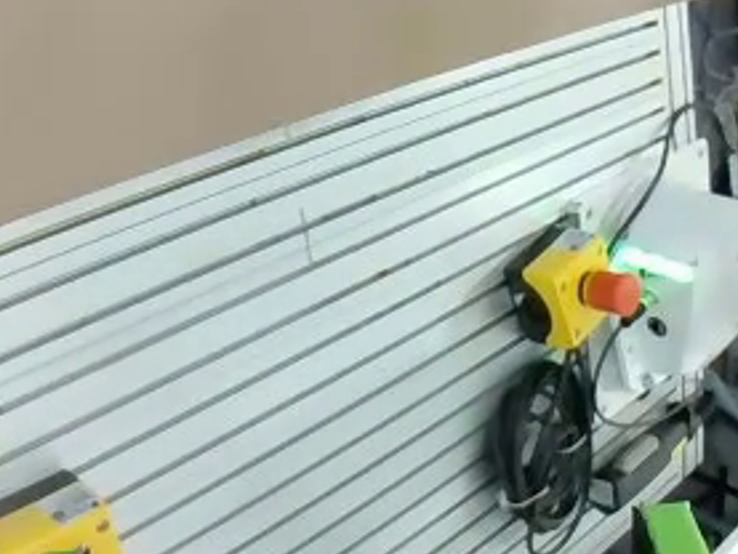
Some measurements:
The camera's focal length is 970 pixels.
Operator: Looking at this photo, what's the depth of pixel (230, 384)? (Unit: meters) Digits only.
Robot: 0.664
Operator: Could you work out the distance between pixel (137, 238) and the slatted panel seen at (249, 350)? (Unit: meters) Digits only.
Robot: 0.122
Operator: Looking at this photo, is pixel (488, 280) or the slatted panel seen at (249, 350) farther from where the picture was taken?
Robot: pixel (488, 280)
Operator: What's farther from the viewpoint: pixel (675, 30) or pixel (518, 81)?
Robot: pixel (675, 30)
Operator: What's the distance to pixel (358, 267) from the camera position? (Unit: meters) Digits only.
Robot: 0.722
